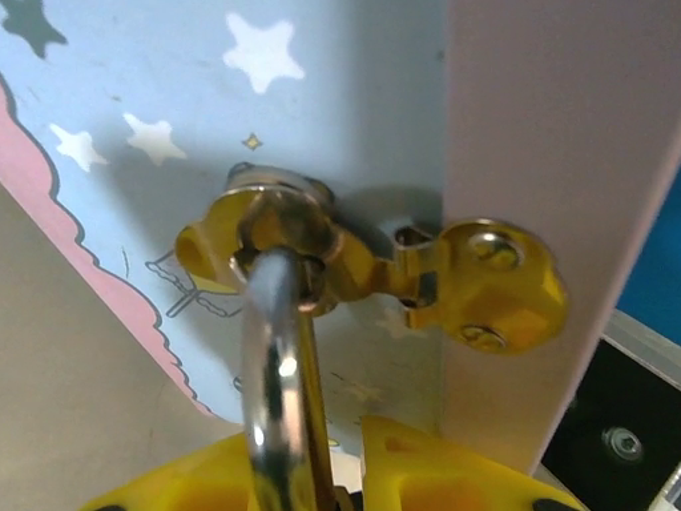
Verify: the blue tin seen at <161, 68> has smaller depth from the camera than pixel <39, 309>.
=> yes
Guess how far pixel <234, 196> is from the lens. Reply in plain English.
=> Its depth is about 6.1 centimetres.
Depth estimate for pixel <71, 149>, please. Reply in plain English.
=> Depth: 6.9 centimetres.
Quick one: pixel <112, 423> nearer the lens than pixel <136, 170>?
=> no
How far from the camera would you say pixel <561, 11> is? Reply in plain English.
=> 4.0 centimetres or so.
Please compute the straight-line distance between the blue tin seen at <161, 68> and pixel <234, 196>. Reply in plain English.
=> It's about 1.6 centimetres.
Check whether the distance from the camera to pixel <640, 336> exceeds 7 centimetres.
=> yes
